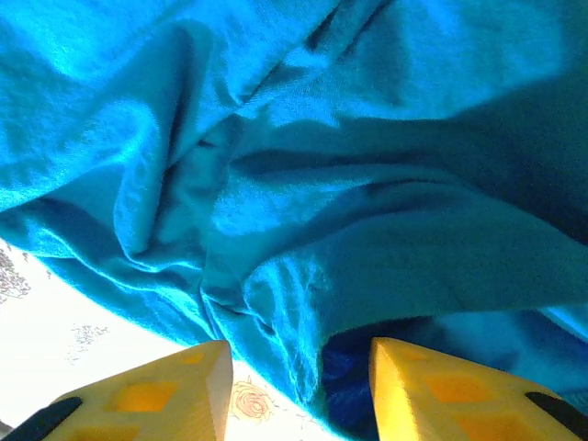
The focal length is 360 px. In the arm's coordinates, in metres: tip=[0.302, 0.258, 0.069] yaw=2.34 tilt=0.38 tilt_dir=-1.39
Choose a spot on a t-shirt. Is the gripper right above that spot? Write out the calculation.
T-shirt: at (303, 230)
Going straight down, the gripper lands at: (301, 356)
Offset right in the image ≈ -0.009 m
Offset up in the image ≈ 0.025 m
Image right, in the arm's axes = (cos(yaw), sin(yaw)) = (cos(2.34), sin(2.34)) = (-0.696, 0.718)
Image up, in the arm's axes = (-sin(yaw), cos(yaw)) = (-0.718, -0.696)
Move = offset right × image right + offset up × image up = -0.009 × (-0.696, 0.718) + 0.025 × (-0.718, -0.696) = (-0.012, -0.024) m
New position = tip + move = (0.302, 0.258) + (-0.012, -0.024) = (0.290, 0.234) m
Length of the move = √((-0.012)² + (-0.024)²) = 0.027 m
Lined up (within 0.02 m)? 0.027 ≥ 0.02, so no
